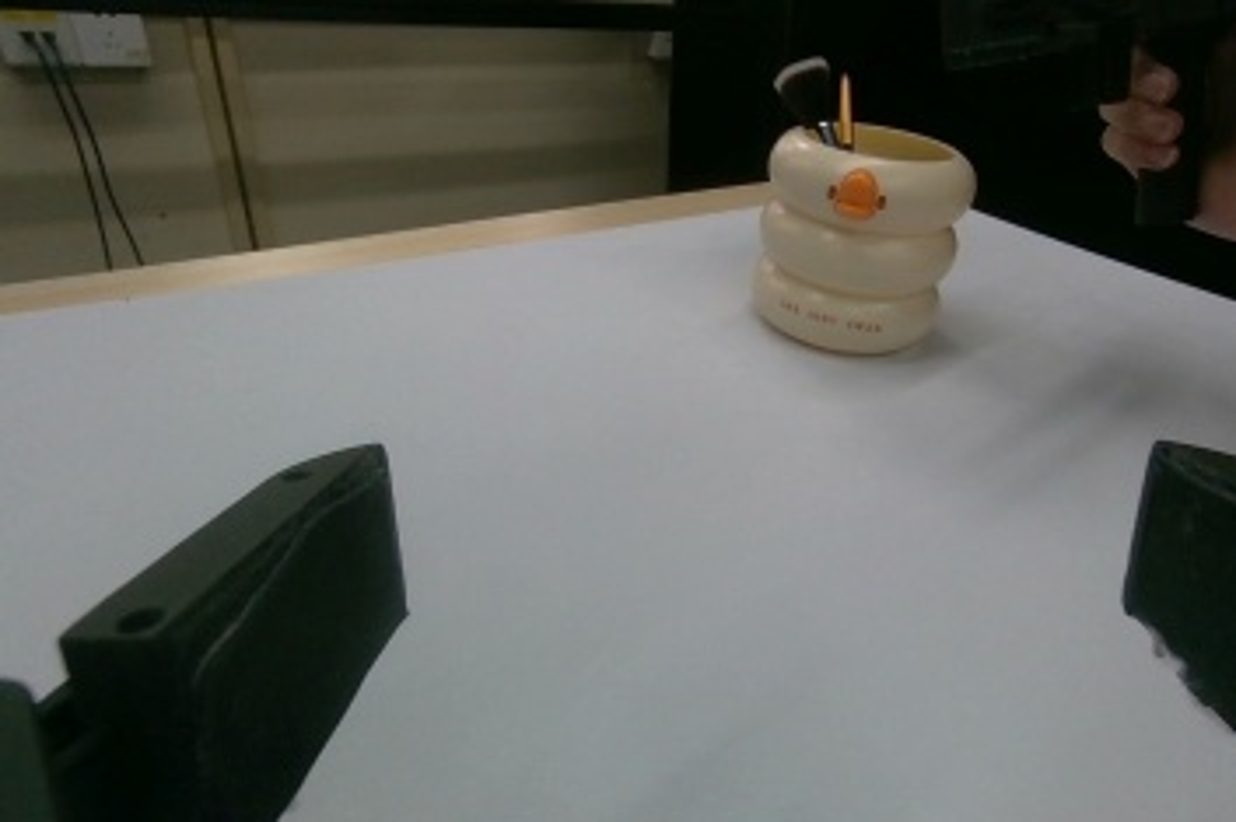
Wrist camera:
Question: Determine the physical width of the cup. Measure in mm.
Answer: 97 millimetres.

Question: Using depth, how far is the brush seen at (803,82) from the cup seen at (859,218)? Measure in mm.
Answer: 87 millimetres.

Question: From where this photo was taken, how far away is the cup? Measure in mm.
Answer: 345 millimetres.

